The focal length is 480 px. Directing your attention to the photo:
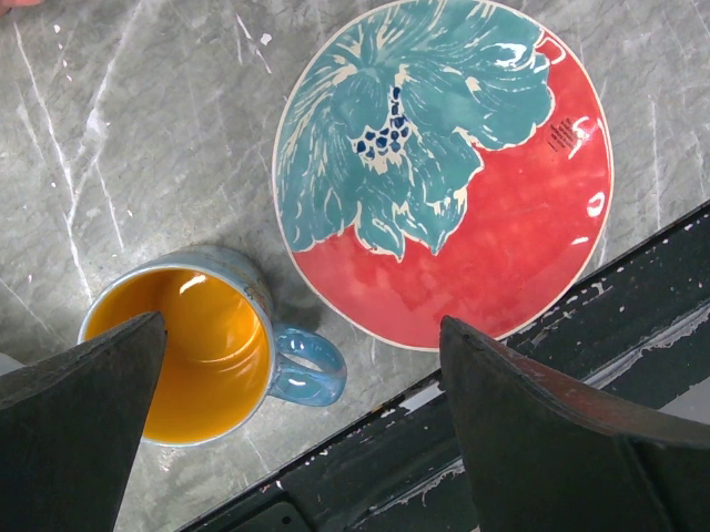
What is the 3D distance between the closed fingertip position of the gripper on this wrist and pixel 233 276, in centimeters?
7.6

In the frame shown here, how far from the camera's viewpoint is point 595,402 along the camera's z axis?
3.32 inches

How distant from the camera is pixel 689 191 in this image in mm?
371

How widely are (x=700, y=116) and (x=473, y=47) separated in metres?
0.192

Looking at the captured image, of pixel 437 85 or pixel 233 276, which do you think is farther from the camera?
pixel 437 85

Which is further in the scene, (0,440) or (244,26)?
(244,26)

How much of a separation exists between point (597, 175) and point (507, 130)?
0.064m

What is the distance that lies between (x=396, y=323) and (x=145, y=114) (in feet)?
0.681

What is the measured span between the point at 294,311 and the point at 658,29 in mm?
325

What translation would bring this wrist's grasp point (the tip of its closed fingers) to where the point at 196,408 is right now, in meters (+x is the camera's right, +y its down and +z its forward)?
(-0.061, 0.052, 0.082)

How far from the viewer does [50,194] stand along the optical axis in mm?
291

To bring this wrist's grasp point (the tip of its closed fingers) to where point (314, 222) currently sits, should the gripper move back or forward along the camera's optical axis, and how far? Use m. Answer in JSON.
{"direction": "forward", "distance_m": 0.146}

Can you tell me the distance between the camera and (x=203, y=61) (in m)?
0.299

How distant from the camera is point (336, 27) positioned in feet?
1.023

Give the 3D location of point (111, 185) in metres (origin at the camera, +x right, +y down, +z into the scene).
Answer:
(-0.157, -0.052, 0.297)

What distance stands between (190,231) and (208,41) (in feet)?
0.399

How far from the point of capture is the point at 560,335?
0.365 metres

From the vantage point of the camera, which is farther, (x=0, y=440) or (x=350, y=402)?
(x=350, y=402)

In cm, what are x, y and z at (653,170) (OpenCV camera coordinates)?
(21.8, -7.0, 36.4)

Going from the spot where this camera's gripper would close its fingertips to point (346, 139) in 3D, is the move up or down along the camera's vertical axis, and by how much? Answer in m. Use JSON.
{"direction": "up", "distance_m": 0.097}

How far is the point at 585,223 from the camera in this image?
1.048 feet

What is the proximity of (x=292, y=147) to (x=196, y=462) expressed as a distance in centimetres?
22.6

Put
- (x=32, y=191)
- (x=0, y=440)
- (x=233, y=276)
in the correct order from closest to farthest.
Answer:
(x=0, y=440), (x=233, y=276), (x=32, y=191)

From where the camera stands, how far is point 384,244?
0.311m

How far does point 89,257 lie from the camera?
0.982 ft

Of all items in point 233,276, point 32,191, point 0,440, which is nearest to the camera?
point 0,440

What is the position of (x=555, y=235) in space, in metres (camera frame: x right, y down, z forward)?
(0.131, -0.020, 0.323)
